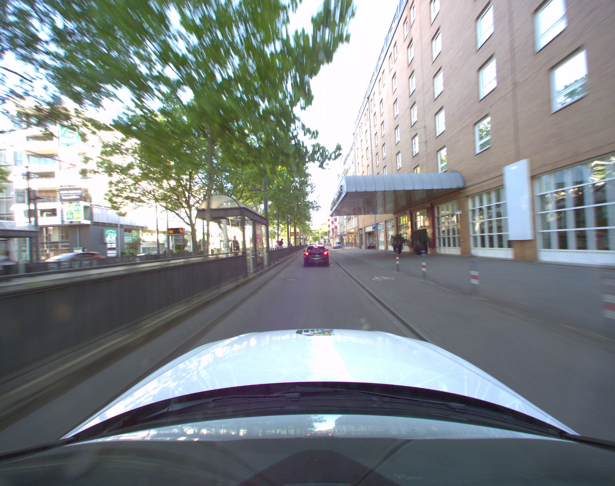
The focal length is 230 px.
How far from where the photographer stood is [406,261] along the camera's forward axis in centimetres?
1476

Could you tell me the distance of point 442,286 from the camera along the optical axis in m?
7.02

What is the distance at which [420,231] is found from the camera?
1830 centimetres

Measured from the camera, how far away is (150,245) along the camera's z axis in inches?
2252

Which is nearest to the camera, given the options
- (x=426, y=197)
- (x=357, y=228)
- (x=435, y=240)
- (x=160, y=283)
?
(x=160, y=283)

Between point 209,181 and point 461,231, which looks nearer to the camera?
point 209,181

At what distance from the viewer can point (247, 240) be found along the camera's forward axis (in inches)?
349

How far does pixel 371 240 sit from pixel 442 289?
35696mm

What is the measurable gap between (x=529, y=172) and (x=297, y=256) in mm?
20148

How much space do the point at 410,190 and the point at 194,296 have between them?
13382 mm

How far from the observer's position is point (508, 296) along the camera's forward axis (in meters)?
5.37

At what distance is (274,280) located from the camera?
1022 centimetres

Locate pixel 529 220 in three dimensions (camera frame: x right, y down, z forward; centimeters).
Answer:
(959, -93, 1011)

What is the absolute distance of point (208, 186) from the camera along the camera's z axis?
264 inches

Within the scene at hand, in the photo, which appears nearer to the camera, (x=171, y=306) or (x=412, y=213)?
(x=171, y=306)

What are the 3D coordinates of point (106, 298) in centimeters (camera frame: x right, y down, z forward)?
(-254, 69, 285)

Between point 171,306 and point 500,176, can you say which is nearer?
point 171,306

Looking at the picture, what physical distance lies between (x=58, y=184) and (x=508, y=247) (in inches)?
2334

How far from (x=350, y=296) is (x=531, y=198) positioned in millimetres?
9836

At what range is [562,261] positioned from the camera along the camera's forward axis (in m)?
9.09

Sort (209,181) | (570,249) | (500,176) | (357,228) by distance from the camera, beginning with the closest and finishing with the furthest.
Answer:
(209,181), (570,249), (500,176), (357,228)

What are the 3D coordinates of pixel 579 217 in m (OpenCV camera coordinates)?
(9.98, -0.87, 8.59)

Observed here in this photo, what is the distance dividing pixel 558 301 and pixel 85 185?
188ft
